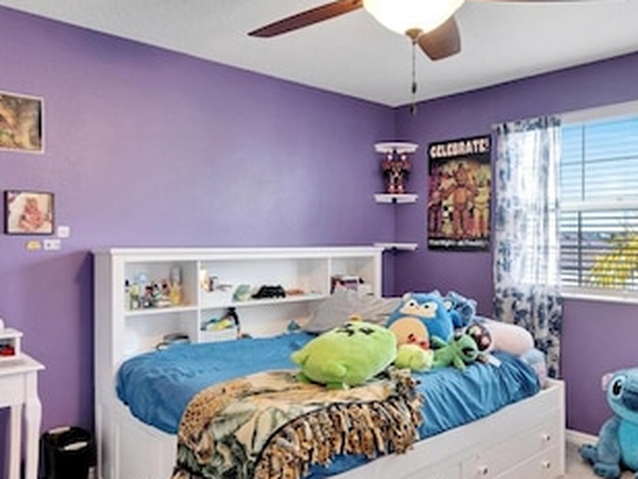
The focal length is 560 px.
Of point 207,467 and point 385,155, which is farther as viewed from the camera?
point 385,155

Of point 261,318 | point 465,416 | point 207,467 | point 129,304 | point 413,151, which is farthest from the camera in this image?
point 413,151

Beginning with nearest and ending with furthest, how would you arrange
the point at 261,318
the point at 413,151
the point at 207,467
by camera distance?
the point at 207,467
the point at 261,318
the point at 413,151

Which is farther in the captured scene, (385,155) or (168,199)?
(385,155)

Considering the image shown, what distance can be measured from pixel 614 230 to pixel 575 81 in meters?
1.04

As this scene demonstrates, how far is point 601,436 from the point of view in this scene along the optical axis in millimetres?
3228

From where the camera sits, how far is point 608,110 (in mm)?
3536

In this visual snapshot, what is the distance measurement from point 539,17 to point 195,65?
6.92ft

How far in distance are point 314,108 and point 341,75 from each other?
422mm

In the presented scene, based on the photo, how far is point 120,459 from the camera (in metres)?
2.89

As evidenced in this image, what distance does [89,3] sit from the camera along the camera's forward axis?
9.61 ft

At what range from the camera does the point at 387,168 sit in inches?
189

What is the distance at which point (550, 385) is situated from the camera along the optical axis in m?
3.23

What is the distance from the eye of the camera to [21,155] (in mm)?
3077

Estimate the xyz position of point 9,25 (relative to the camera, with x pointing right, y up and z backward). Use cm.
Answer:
(-159, 109, -303)

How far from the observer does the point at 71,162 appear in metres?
3.23

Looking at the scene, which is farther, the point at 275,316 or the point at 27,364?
the point at 275,316

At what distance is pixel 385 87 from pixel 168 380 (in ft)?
9.42

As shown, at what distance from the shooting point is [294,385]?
2.25m

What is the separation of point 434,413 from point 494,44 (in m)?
2.23

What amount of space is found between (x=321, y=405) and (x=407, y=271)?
3019 millimetres

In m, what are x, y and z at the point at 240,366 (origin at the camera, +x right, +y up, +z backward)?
(-0.38, -0.63, -2.72)

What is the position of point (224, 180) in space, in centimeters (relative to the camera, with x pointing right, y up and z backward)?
(-64, 39, -387)
